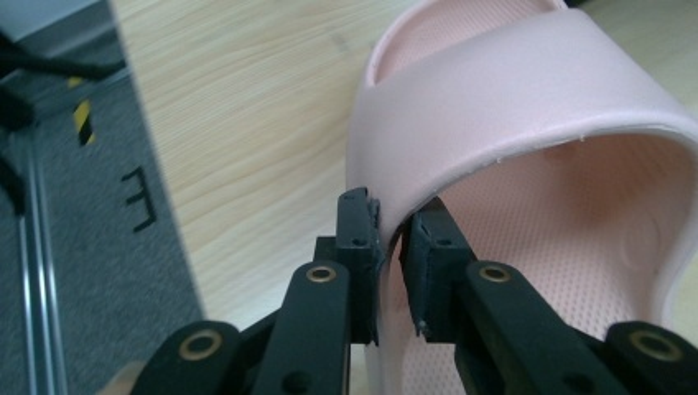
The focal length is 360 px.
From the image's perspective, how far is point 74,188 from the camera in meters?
1.041

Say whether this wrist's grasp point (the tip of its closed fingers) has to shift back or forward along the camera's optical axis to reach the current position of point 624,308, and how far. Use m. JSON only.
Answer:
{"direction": "forward", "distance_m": 0.021}

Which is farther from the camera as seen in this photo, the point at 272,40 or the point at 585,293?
the point at 272,40

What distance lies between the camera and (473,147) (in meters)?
0.082

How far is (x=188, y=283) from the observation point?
85.8 cm

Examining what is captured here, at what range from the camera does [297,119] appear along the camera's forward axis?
23.5cm

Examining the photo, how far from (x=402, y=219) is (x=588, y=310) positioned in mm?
100

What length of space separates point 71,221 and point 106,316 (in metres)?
0.320

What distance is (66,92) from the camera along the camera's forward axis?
1219mm

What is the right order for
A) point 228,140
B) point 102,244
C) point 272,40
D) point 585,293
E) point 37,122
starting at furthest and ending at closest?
point 37,122 > point 102,244 > point 272,40 > point 228,140 > point 585,293

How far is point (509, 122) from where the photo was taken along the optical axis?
8.2 cm

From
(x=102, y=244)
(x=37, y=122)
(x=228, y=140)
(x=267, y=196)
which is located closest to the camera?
(x=267, y=196)

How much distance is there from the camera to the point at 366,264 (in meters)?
0.078

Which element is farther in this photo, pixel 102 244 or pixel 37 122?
pixel 37 122

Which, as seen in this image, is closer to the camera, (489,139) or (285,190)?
(489,139)

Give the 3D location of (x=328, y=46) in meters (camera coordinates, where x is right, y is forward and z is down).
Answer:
(-0.015, 0.257, -0.109)

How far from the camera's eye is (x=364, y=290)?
3.13 inches

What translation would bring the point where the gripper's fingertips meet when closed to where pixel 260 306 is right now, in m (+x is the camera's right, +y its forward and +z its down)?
(-0.056, 0.075, 0.050)

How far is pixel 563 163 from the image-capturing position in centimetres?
16.6

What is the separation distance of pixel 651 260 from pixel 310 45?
0.767 ft

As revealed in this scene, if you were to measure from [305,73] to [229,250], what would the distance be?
13.2 centimetres

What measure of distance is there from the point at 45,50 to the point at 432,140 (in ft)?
5.642

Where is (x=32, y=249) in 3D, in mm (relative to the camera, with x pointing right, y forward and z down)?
(-875, 978, 142)

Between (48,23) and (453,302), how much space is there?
1777 millimetres

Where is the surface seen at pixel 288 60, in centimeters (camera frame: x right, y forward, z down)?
(-4.4, 25.8, -10.0)

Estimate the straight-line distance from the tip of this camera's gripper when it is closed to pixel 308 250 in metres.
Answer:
0.092

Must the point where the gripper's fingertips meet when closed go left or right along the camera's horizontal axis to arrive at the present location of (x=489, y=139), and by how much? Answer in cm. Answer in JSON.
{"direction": "right", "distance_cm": 2.3}
